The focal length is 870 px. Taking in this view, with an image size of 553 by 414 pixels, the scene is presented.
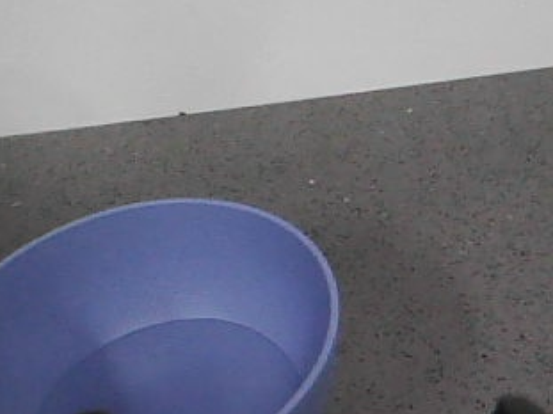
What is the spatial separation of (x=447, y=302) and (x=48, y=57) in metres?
0.30

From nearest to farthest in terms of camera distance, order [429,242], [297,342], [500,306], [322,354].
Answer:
[322,354]
[297,342]
[500,306]
[429,242]

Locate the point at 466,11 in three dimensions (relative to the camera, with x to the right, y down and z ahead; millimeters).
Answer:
(118, -121, 541)

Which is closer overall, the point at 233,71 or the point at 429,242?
the point at 429,242

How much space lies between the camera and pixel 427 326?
0.39 metres

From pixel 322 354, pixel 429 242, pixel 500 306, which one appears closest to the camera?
pixel 322 354

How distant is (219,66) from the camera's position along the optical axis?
561 mm

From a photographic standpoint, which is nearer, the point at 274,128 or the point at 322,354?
the point at 322,354

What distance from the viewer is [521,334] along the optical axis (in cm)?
37.7

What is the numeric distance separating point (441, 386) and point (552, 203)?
0.14 metres

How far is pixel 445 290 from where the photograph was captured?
0.41 meters

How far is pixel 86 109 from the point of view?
0.58 m

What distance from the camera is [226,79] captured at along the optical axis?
56.6 cm

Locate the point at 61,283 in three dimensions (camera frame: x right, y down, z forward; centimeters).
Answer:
(-9.2, 3.3, 37.4)

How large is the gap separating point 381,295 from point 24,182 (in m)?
0.24

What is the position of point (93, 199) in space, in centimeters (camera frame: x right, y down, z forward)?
(-10.6, -0.4, 50.9)

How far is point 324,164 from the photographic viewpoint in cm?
50.4

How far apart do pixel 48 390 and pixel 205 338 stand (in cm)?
7.0

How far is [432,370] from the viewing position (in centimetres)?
36.9

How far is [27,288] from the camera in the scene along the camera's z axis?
1.190 ft

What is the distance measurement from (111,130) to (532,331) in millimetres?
308

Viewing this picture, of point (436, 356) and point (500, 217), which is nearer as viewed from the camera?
point (436, 356)

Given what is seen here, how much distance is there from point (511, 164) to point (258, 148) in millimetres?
149
